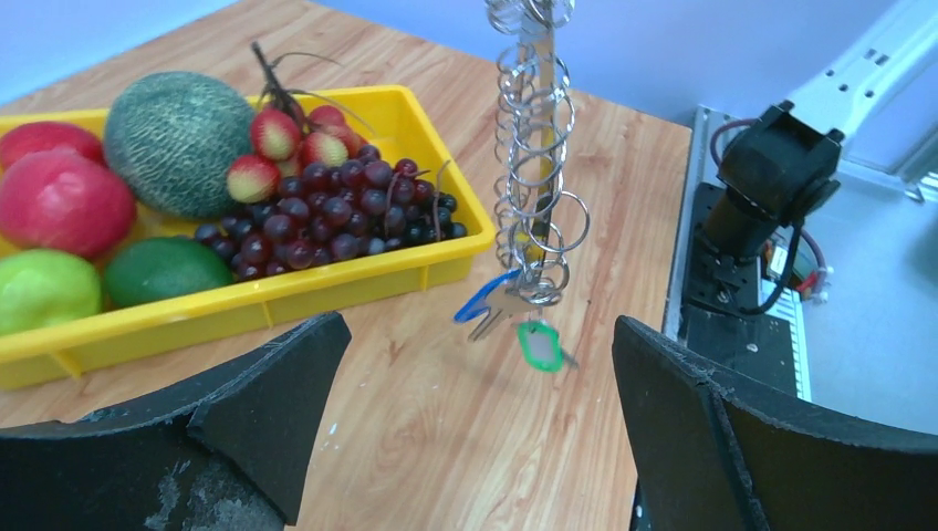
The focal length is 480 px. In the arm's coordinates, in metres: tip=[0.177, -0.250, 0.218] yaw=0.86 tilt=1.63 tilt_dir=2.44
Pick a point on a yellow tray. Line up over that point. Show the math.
Yellow tray: at (53, 353)
Going straight down, the gripper lands at: (442, 517)
Gap right in the image ≈ -0.247 m
Gap up in the image ≈ 0.069 m
Image right, in the arm's axes = (cos(yaw), sin(yaw)) = (cos(0.86), sin(0.86)) = (0.652, 0.758)
Image up, in the arm's axes = (-sin(yaw), cos(yaw)) = (-0.758, 0.652)
Move = gap right × image right + gap up × image up = -0.247 × (0.652, 0.758) + 0.069 × (-0.758, 0.652) = (-0.213, -0.142) m
New position = tip + move = (0.177, -0.250) + (-0.213, -0.142) = (-0.036, -0.392) m
Length of the move = √((-0.213)² + (-0.142)²) = 0.256 m
Lined up to begin with (within 0.02 m)? 0.256 ≥ 0.02, so no
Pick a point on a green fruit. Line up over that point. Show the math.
Green fruit: at (164, 268)
Going straight down, the gripper lands at: (442, 517)
Gap right in the image ≈ -0.201 m
Gap up in the image ≈ 0.129 m
Image right, in the arm's axes = (cos(yaw), sin(yaw)) = (cos(0.86), sin(0.86)) = (0.652, 0.758)
Image up, in the arm's axes = (-sin(yaw), cos(yaw)) = (-0.758, 0.652)
Move = gap right × image right + gap up × image up = -0.201 × (0.652, 0.758) + 0.129 × (-0.758, 0.652) = (-0.229, -0.068) m
New position = tip + move = (0.177, -0.250) + (-0.229, -0.068) = (-0.052, -0.318) m
Length of the move = √((-0.229)² + (-0.068)²) = 0.239 m
Lined up to begin with (within 0.02 m)? 0.239 ≥ 0.02, so no
